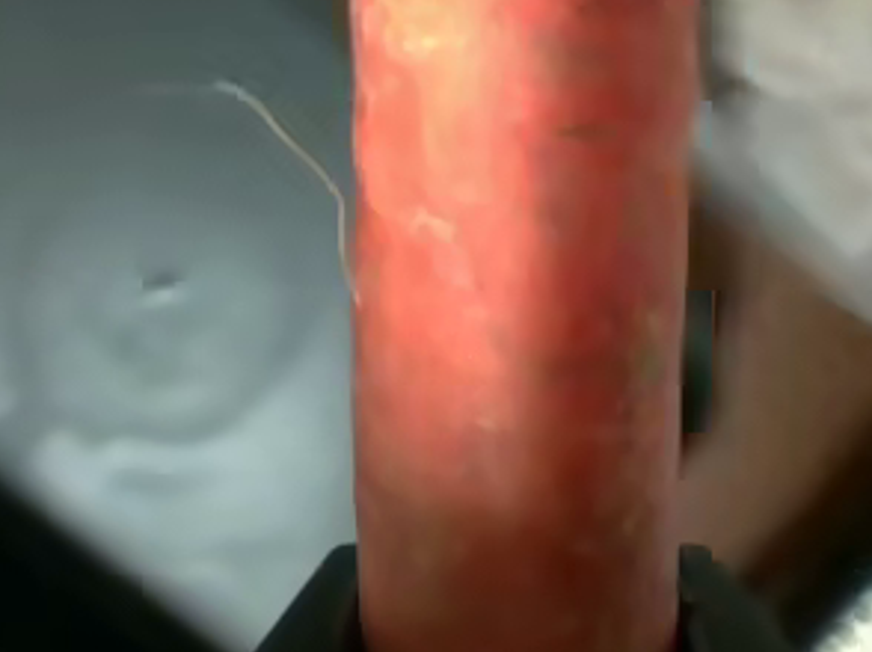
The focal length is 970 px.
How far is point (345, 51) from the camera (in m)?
0.271
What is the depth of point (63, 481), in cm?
27.6
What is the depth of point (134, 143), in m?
0.270
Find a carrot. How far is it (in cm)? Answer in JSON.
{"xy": [523, 167], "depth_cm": 6.6}
